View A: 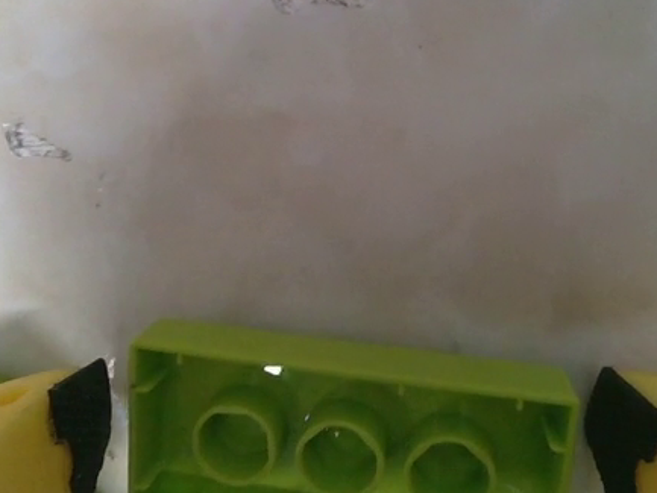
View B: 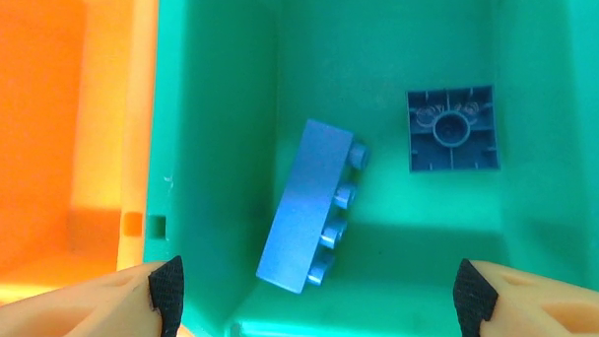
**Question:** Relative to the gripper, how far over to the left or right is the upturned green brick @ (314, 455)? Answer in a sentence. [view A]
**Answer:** Taken left-right from the claw, the upturned green brick @ (314, 455) is located 0.005 m left.

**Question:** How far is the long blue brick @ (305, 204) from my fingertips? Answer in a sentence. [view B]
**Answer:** From the fingertips, the distance to the long blue brick @ (305, 204) comes to 0.052 m.

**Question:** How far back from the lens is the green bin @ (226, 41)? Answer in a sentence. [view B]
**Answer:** As far as I can tell, the green bin @ (226, 41) is 0.137 m from the camera.

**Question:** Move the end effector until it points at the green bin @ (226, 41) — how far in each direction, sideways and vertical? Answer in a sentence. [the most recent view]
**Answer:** To center the green bin @ (226, 41) on the tool axis, the gripper moves 0.032 m left and 0.042 m up.

